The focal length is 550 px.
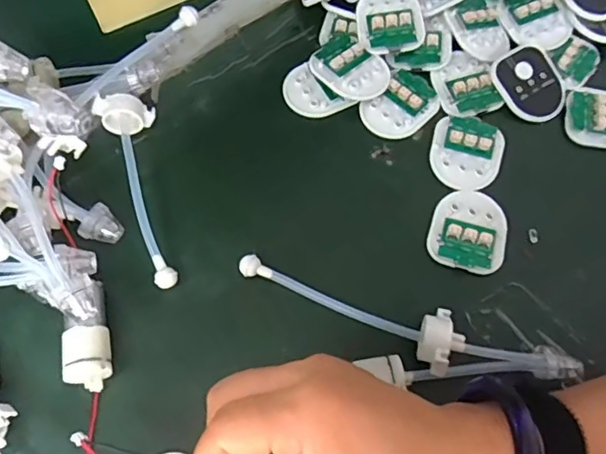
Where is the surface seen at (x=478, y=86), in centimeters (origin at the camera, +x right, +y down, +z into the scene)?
(13.1, -10.5, 40.9)

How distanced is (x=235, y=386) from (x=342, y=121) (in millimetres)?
236

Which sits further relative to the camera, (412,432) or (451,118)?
(451,118)

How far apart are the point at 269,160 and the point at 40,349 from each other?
0.197m

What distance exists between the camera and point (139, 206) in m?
0.360

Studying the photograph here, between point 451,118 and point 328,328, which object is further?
point 451,118

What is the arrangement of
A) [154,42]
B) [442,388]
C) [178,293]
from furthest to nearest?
1. [154,42]
2. [178,293]
3. [442,388]

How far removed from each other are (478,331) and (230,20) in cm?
30.3

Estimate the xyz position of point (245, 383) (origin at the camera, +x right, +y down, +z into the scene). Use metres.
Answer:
(-0.024, 0.066, 0.231)

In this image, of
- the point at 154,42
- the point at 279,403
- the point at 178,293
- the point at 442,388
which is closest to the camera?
the point at 279,403

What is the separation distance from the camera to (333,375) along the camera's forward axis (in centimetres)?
21.9

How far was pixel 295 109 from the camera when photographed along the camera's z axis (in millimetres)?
410

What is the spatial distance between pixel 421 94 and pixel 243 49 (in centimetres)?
14.0

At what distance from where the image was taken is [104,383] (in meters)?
0.331

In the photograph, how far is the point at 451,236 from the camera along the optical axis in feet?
1.197

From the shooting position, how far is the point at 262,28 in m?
0.430

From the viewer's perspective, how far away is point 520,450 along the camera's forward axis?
223 millimetres

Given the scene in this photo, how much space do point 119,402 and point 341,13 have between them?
1.061ft

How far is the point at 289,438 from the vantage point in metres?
0.204

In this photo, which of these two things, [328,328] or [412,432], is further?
[328,328]

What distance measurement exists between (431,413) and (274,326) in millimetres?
140

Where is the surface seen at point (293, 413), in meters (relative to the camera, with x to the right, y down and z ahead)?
(-0.003, 0.069, 0.204)

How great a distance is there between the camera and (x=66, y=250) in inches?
12.90
